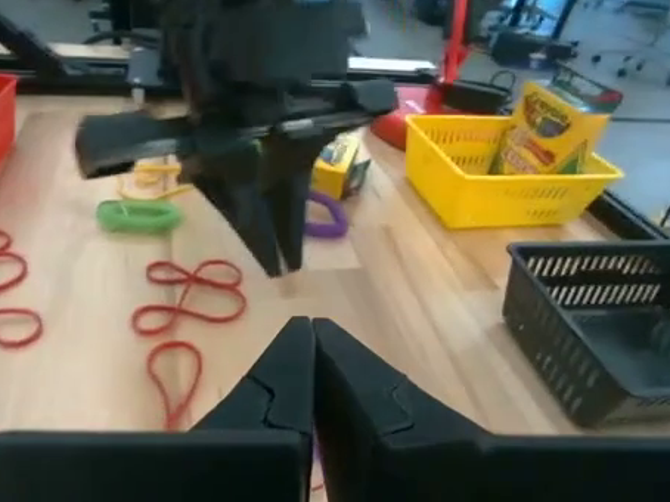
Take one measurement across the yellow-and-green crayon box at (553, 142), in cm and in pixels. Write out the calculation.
True size ≈ 7.3 cm
Edges: (511, 124), (586, 156)
Apparent size = sqrt((586 - 511)^2 + (156 - 124)^2) = 82 px
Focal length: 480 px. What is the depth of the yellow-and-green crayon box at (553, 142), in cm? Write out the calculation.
Depth = focal length * true size / apparent size = 480 * 7.3 / 82 = 42.7 cm
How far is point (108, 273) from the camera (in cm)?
31.7
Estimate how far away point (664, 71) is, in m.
4.015
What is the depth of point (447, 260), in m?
0.369
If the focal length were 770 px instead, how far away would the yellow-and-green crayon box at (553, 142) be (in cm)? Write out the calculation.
Depth = focal length * true size / apparent size = 770 * 7.3 / 82 = 68.5 cm
